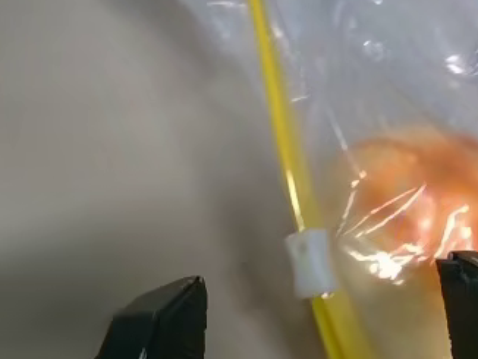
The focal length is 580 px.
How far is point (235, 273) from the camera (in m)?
0.131
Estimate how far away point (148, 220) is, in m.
0.127
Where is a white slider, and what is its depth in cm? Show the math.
Position in the image: (310, 263)
Edge pixels: (305, 231), (318, 296)
Size in pixels = sqrt((318 - 305)**2 + (296 - 231)**2) = 66 px
Real size ~ 1.4 cm
Distance = focal length * real size / size in pixels = 580 * 1.4 / 66 = 12.3 cm
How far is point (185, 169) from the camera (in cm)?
14.2
